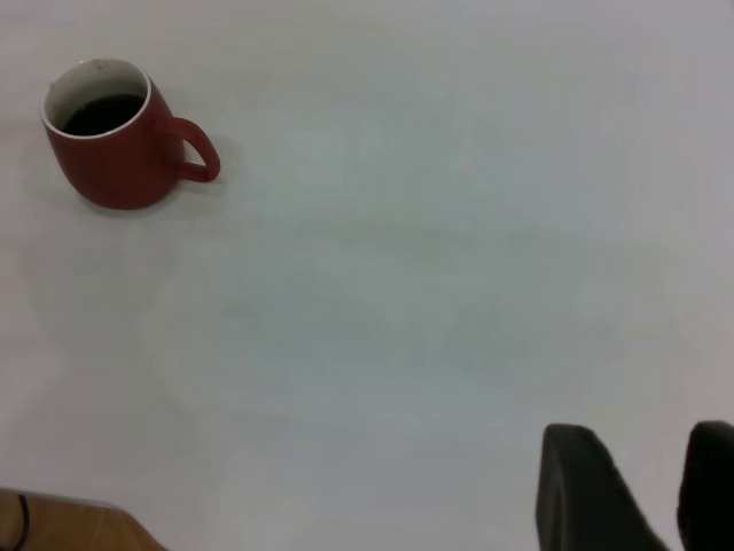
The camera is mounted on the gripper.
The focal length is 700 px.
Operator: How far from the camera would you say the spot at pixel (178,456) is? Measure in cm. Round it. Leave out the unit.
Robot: 48
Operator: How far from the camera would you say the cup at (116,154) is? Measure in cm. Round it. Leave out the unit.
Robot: 52
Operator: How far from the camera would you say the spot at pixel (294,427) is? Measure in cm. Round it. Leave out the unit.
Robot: 49
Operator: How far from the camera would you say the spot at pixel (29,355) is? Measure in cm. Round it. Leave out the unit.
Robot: 51
